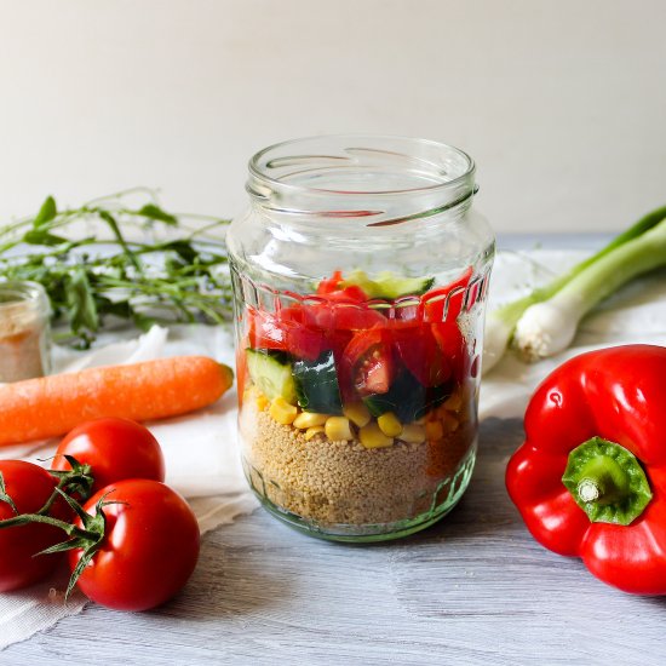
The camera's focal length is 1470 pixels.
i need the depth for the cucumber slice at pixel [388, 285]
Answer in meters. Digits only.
0.495
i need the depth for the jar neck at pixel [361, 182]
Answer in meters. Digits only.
0.551
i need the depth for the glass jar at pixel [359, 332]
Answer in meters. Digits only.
0.487
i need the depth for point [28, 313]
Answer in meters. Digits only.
0.629
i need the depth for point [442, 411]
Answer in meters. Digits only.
0.509
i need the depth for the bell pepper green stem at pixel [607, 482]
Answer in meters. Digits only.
0.487
